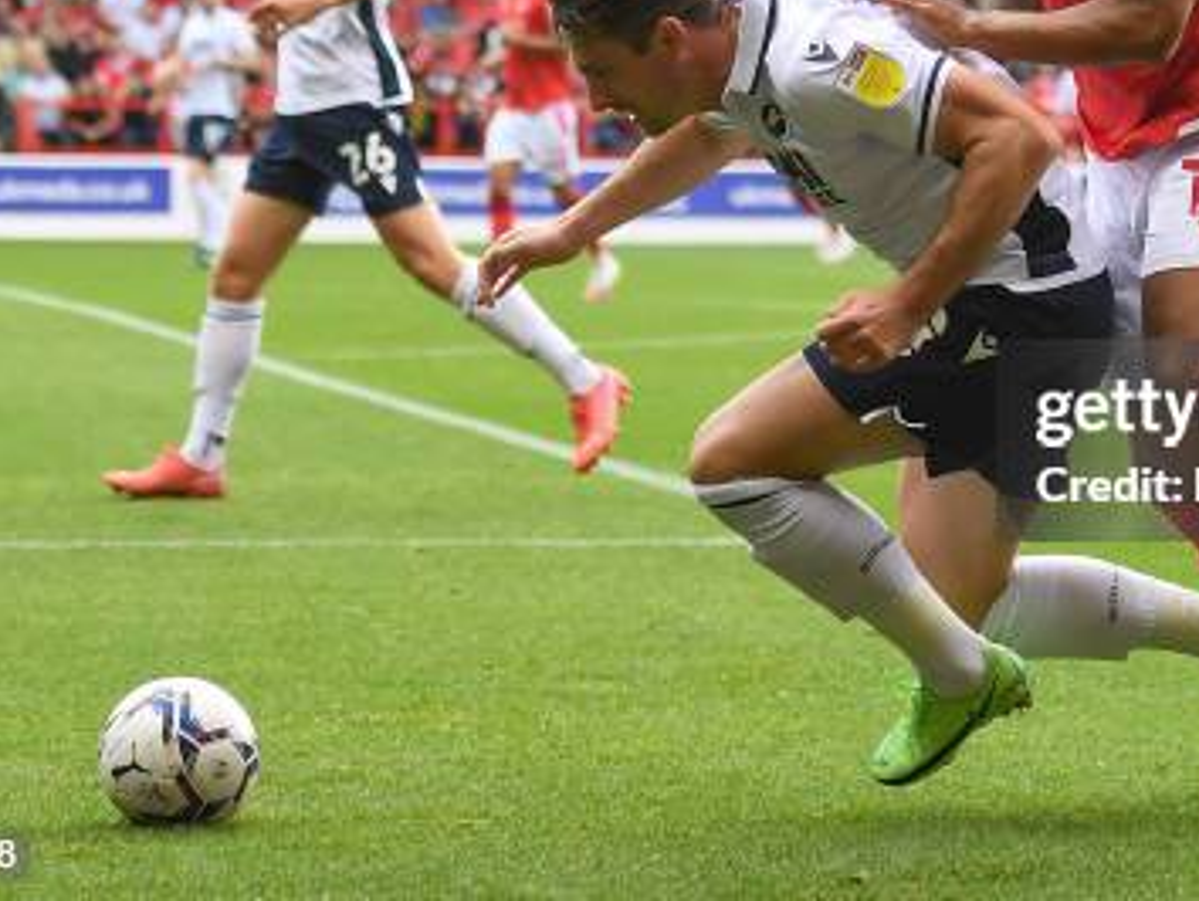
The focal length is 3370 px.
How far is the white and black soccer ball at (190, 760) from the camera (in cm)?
587.1
